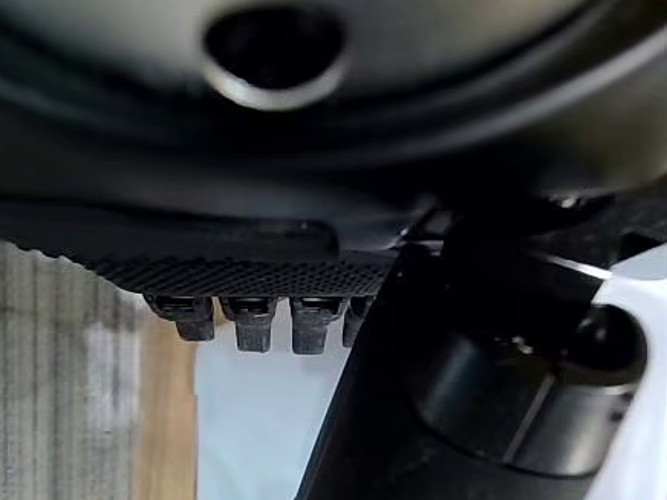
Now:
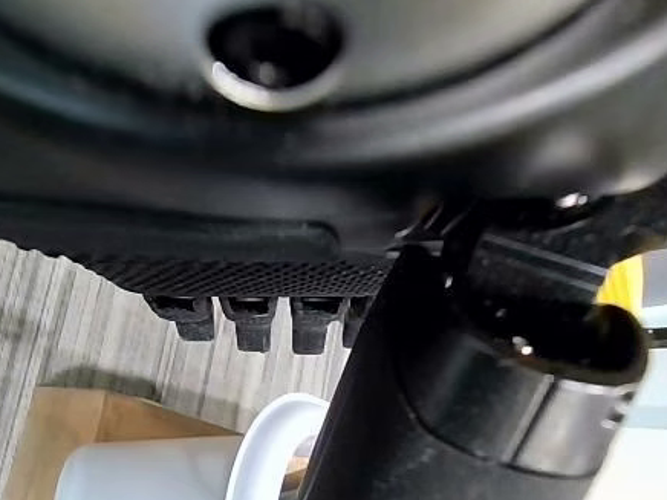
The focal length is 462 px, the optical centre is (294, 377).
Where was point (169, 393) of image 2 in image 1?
hidden
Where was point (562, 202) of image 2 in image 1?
on the gripper
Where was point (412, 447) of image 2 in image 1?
on the gripper
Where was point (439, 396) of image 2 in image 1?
on the gripper
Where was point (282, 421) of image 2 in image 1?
hidden
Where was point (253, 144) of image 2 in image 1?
on the gripper
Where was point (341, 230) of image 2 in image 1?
on the gripper
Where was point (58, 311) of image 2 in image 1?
hidden
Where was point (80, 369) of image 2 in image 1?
hidden
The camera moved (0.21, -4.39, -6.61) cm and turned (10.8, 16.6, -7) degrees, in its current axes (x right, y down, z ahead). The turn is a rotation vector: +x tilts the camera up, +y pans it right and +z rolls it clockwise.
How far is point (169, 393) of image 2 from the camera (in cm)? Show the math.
Same point in image 1: hidden, so can't triangulate
Depth ≈ 79.3 cm
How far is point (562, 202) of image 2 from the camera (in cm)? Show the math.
Same point in image 1: it moves with the camera, so can't triangulate
Depth ≈ 5.9 cm
